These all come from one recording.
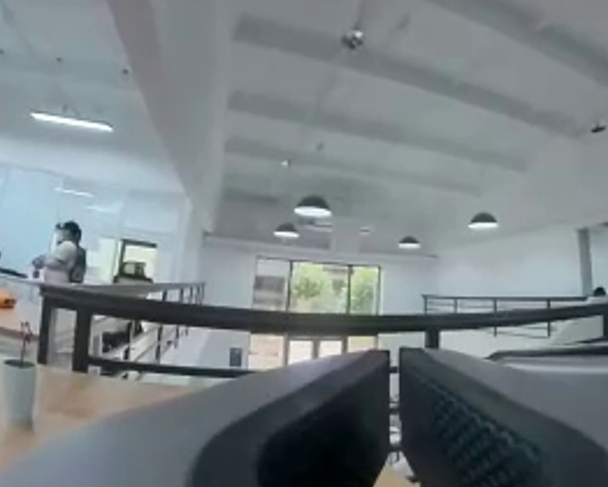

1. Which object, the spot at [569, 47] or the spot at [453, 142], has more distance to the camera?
Farther: the spot at [453, 142]
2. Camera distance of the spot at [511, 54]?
About 3.09 meters.
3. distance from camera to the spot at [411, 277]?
Its depth is about 7.16 meters.
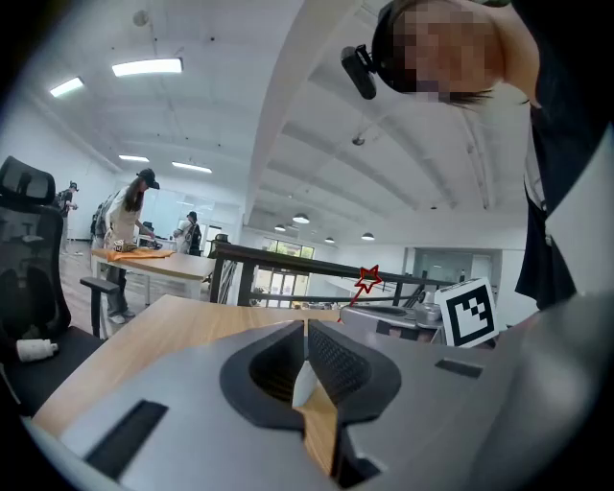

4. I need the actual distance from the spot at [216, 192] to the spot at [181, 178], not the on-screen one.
Approximately 1.36 meters.
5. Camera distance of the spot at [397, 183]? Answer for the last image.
3.93 meters or so.
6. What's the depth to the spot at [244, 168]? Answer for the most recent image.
I'd estimate 4.46 meters.
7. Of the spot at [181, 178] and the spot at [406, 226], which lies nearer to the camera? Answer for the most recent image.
The spot at [181, 178], by the look of it.
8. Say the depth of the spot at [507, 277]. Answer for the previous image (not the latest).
Close to 5.90 meters.
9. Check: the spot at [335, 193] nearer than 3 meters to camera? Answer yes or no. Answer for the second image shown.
No
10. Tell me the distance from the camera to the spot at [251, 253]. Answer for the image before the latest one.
Its depth is about 6.95 meters.
